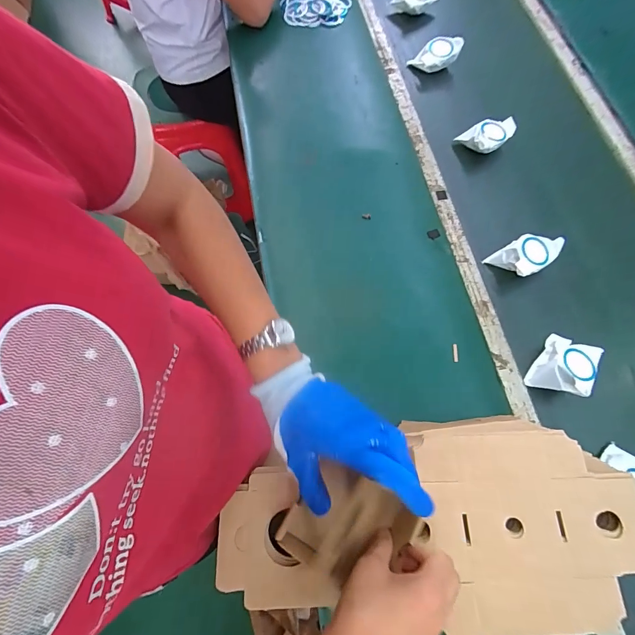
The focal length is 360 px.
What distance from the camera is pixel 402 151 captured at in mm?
730

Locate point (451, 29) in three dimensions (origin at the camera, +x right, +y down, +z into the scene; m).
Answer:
(0.299, -0.643, 0.801)

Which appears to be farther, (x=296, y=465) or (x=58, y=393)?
(x=296, y=465)

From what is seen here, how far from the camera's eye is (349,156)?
0.764 metres

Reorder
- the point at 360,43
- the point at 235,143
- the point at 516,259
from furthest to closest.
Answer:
the point at 235,143 → the point at 360,43 → the point at 516,259

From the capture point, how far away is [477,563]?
373 millimetres

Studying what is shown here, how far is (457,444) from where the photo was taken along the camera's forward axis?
1.360 feet

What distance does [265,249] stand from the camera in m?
0.664

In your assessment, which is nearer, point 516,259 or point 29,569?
point 29,569

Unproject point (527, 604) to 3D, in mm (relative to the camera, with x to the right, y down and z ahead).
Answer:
(212, 290, 361)

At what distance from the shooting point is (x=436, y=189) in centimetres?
71.4

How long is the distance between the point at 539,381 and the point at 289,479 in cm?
43.5

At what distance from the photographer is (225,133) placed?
111.5 centimetres

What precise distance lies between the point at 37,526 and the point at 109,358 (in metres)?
0.081

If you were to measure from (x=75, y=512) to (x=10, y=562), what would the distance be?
0.090ft

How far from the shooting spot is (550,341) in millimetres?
609

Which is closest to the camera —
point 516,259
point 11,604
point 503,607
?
point 11,604

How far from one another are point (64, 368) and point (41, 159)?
0.383 ft

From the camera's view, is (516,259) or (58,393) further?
(516,259)

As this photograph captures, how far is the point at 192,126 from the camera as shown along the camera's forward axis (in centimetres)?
113.2

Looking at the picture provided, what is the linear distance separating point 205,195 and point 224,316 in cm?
12.3

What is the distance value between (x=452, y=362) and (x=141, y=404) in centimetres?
51.0

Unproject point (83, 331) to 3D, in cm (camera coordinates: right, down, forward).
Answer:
(-12.0, 0.7, 18.3)
